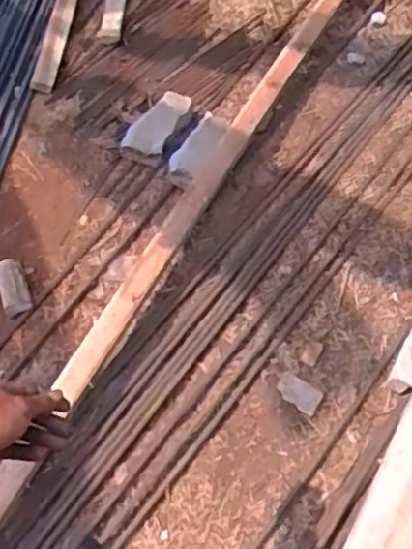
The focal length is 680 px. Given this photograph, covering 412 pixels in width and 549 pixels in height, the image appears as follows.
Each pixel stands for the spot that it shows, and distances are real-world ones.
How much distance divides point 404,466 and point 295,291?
45.4 centimetres

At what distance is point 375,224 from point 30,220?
846mm

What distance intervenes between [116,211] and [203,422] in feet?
1.806

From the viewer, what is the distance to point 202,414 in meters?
1.485

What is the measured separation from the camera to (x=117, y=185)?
5.573 ft

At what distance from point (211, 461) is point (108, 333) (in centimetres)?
33.9

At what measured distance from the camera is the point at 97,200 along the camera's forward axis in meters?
1.692

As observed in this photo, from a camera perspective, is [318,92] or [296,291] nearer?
[296,291]

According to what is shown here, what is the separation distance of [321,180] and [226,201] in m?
0.247

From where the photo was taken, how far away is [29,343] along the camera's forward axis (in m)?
1.525

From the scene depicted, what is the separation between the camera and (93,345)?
1.386 metres

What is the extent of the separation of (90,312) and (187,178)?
0.390 m

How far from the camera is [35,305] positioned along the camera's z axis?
61.05 inches

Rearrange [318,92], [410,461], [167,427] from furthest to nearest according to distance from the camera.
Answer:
[318,92] → [167,427] → [410,461]

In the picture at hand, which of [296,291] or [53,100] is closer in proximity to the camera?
[296,291]

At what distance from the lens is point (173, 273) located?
1.596 metres

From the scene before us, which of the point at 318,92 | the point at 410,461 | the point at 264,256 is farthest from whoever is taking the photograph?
the point at 318,92

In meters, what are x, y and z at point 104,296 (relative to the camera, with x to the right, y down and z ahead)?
(-0.232, 0.049, 1.566)

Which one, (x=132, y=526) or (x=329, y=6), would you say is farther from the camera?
(x=329, y=6)

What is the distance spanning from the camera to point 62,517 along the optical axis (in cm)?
137.1

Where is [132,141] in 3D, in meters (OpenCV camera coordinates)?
(-0.188, -0.337, 1.691)

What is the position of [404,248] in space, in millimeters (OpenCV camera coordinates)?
(475, -65, 1635)

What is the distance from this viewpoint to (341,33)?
6.277 ft
